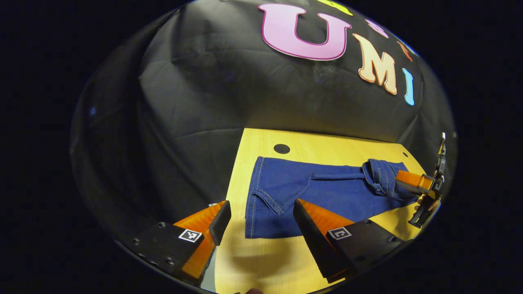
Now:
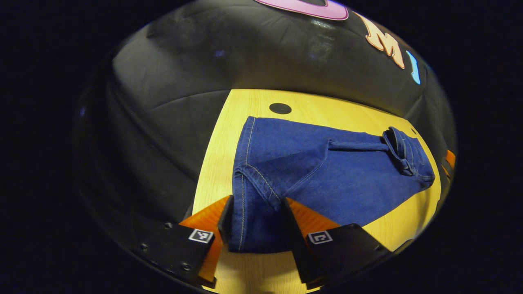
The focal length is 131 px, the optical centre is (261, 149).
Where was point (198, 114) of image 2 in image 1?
[216, 145]
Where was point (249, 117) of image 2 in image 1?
[259, 157]
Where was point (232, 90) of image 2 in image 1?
[245, 129]
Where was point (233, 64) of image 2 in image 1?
[248, 109]
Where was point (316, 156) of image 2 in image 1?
[303, 184]
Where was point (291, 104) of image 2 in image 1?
[290, 144]
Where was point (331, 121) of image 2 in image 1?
[320, 157]
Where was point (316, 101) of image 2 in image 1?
[311, 139]
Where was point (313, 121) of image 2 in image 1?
[305, 158]
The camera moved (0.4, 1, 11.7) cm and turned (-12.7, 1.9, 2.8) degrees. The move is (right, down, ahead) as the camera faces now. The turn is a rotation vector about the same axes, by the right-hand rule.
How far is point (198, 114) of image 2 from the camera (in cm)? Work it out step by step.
Same point in image 1: (216, 145)
Lens distortion: too large to triangulate
Depth by eye: about 39.6 cm
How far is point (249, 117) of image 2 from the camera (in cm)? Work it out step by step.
Same point in image 1: (259, 157)
Lens distortion: too large to triangulate
Depth by eye: about 25.5 cm
